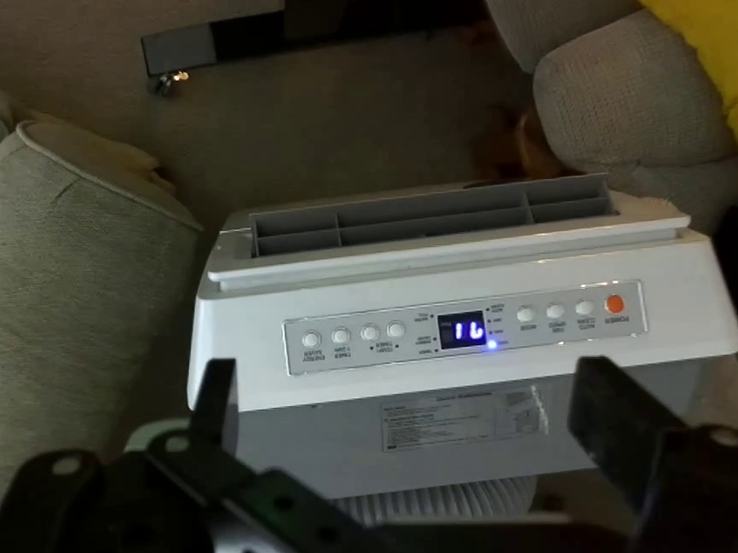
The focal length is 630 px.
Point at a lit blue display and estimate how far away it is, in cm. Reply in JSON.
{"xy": [461, 330], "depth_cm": 53.8}
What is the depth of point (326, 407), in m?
0.554
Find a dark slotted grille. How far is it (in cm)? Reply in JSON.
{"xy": [433, 219], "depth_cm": 59.8}
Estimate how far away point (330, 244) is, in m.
0.603
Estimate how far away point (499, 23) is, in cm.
95.1
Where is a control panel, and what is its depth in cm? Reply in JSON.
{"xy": [412, 351], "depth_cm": 53.9}
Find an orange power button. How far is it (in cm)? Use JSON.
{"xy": [613, 304], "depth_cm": 53.7}
